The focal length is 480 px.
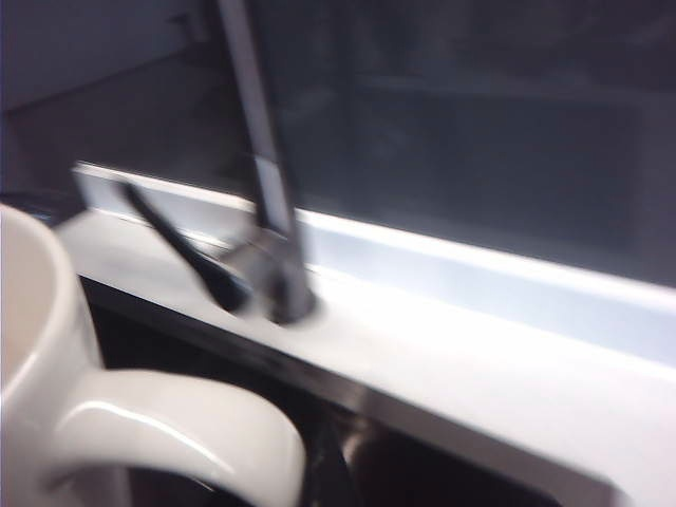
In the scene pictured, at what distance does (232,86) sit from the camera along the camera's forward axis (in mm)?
301

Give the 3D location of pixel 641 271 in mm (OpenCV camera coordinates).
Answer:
(212, 14, 344)

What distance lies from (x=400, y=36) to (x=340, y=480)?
1.070ft

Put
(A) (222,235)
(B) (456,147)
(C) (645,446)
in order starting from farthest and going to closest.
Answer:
(A) (222,235) → (B) (456,147) → (C) (645,446)

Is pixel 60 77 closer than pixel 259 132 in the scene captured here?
No

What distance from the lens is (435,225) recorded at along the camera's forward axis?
404 millimetres

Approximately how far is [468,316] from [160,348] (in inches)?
10.14

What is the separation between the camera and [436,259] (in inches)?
15.59

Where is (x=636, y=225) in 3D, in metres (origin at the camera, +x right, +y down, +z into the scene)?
(0.200, -0.018, 0.331)

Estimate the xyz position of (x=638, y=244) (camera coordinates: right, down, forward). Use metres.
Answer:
(0.205, -0.005, 0.336)

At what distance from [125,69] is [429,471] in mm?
437

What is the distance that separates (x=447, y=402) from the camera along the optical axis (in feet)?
1.094

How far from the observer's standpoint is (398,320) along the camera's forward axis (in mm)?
406

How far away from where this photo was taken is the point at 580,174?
0.331 metres

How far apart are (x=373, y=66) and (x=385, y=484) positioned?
288 millimetres

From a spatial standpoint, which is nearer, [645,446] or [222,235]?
[645,446]

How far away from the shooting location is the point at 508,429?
12.35 inches

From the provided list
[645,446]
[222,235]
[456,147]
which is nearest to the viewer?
[645,446]

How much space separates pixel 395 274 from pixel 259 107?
18.9cm

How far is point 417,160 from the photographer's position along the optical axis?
1.247 ft

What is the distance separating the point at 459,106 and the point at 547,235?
117 mm

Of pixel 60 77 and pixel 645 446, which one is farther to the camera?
pixel 60 77

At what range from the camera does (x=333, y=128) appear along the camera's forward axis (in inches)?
15.71
